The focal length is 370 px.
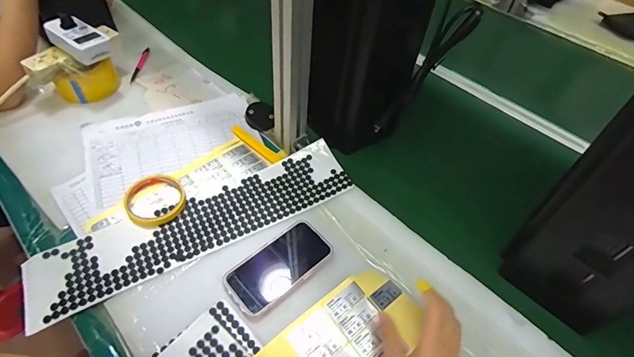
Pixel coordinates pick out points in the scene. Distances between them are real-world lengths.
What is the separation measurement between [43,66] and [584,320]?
3.083 feet

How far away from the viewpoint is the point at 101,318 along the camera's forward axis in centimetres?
47.7

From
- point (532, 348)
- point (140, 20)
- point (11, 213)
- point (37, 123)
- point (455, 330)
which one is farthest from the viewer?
point (140, 20)

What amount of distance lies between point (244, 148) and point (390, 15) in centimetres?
32.6

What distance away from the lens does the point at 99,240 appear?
1.768 ft

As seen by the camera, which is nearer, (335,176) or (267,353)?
(267,353)

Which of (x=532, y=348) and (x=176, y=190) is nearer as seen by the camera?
(x=532, y=348)

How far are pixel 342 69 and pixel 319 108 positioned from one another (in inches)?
3.20

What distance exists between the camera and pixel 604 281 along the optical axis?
0.44 meters

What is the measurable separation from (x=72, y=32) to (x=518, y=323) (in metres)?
0.85

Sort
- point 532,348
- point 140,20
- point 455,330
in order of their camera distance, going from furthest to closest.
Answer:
point 140,20
point 532,348
point 455,330

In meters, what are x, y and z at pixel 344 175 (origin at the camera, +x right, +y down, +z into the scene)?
(0.047, -0.006, 0.628)

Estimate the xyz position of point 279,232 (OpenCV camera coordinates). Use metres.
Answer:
(-0.056, 0.081, 0.553)

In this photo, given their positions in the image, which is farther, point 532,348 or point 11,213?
point 11,213

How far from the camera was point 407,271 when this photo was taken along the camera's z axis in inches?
21.01

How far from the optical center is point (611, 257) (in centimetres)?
42.2

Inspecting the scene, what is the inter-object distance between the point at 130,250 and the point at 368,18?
1.538 feet

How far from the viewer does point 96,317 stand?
477mm

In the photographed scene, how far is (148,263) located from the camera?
52.3cm

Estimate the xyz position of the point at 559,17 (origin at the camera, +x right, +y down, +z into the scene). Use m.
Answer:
(0.710, -0.470, 1.087)

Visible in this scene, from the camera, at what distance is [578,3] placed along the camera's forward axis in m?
1.15

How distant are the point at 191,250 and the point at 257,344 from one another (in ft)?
0.55

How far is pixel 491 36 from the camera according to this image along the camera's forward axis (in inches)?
45.30
